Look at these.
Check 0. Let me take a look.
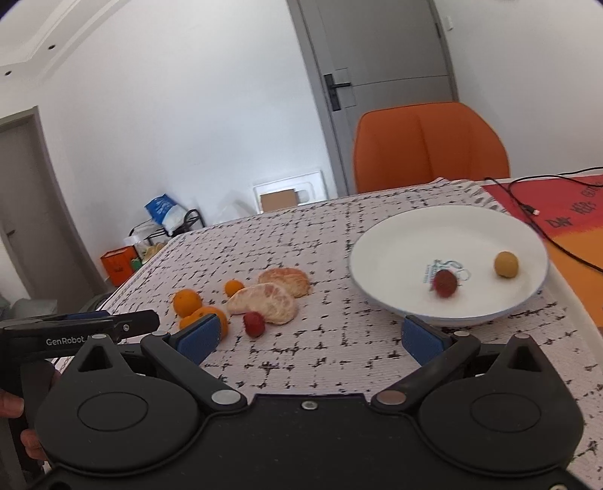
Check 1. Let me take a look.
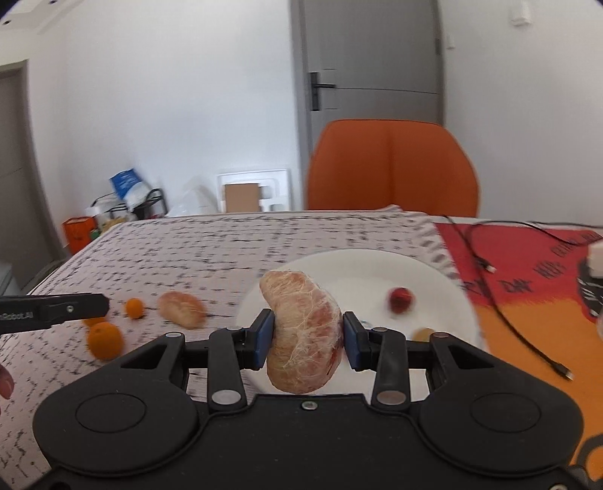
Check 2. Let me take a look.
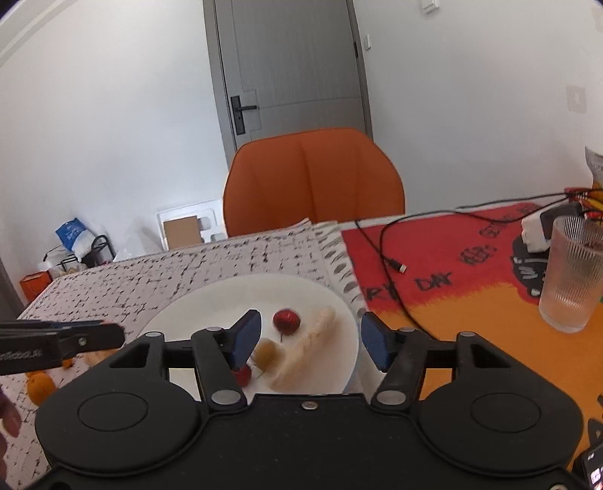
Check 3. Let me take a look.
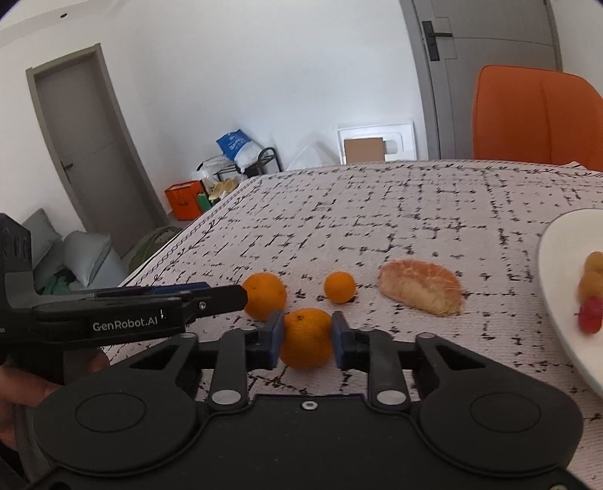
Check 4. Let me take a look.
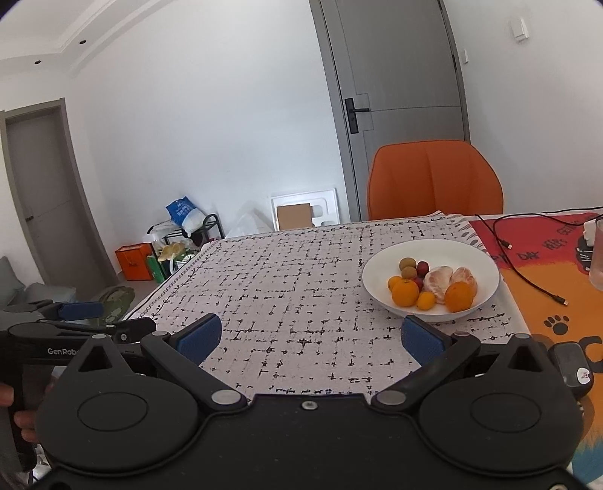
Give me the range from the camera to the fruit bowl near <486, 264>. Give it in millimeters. 362 mm.
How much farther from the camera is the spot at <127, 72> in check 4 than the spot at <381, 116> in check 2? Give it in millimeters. 287 mm.
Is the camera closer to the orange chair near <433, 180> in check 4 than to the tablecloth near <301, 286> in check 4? No.
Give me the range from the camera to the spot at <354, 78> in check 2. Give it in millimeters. 1436 mm.
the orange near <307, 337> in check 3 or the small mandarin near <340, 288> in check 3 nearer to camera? The orange.
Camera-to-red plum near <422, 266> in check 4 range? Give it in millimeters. 410 mm.
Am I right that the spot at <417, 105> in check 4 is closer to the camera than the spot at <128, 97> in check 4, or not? Yes.
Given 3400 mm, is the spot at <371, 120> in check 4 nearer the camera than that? Yes.
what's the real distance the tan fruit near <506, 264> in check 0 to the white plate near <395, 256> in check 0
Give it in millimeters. 126 mm.
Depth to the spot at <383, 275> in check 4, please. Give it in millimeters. 428 mm.
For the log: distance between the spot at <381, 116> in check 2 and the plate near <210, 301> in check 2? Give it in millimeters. 1426 mm.
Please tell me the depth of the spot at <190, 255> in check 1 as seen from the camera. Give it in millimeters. 395 mm.
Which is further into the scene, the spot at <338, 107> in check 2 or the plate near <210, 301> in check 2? The spot at <338, 107> in check 2.
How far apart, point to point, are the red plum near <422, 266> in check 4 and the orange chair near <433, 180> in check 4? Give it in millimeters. 583 mm.
